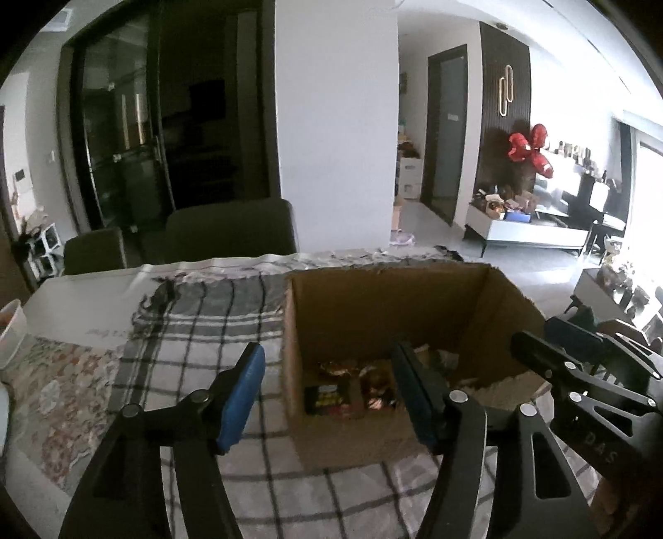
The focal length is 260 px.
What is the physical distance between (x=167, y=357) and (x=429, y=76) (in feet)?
12.165

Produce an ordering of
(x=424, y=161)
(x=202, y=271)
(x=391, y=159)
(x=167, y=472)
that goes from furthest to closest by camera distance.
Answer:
(x=424, y=161), (x=391, y=159), (x=202, y=271), (x=167, y=472)

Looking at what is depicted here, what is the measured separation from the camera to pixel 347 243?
1.446 m

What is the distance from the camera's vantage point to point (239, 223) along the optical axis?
60.3 cm

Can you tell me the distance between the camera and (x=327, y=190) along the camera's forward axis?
125.5cm

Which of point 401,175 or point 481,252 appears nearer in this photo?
point 481,252

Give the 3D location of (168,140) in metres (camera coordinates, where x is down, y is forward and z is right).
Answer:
(-0.819, 1.091, -0.927)

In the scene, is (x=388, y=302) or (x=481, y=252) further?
(x=481, y=252)

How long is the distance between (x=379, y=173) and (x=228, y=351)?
1.179 meters

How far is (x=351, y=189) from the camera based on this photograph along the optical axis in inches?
49.81

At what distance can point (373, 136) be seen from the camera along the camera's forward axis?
3.641 feet

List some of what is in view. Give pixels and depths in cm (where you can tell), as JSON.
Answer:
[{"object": "floral mat", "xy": [54, 398]}, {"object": "grey plaid cloth", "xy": [199, 332], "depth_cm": 37.9}]

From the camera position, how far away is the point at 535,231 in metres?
1.866

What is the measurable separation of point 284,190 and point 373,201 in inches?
18.68

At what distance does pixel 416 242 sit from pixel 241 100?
186.2 centimetres

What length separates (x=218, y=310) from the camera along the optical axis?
1.387 feet

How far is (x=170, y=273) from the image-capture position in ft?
1.711

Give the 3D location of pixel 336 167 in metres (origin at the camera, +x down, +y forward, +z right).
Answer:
(-0.573, 1.190, 0.040)
